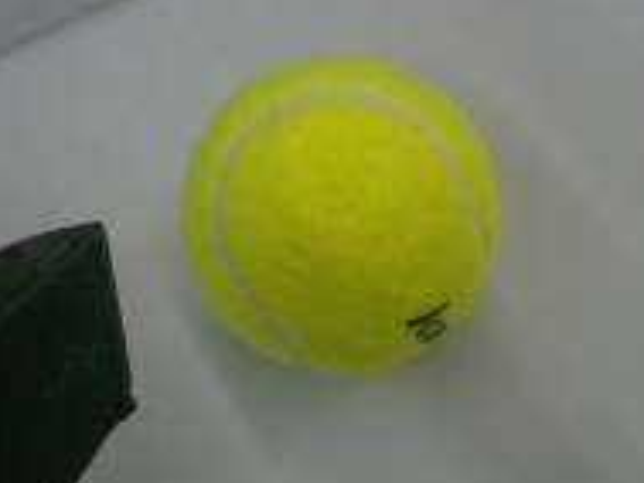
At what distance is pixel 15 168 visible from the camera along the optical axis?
8.73 inches

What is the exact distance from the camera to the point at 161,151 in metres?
0.22

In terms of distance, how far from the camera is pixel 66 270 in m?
0.08

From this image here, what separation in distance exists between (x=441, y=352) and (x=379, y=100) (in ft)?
0.23

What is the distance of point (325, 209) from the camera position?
0.13 m

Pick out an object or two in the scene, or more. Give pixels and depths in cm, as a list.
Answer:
- ball (339,212): 13.2 cm

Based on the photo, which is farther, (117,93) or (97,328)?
(117,93)

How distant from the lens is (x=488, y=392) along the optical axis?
0.573 feet

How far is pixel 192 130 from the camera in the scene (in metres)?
0.22

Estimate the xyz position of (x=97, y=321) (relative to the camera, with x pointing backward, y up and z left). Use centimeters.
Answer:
(-8.8, -0.9, 2.5)

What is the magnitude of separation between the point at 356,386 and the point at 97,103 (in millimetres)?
115

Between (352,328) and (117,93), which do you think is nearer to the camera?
(352,328)

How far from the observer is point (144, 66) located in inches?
9.14

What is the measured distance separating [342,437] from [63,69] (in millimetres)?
140

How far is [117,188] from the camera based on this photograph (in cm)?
21.4

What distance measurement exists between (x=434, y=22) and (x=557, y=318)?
101 mm

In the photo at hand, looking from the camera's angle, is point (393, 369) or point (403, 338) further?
point (393, 369)

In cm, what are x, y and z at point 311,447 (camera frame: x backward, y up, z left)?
(-17.5, -4.9, 0.2)
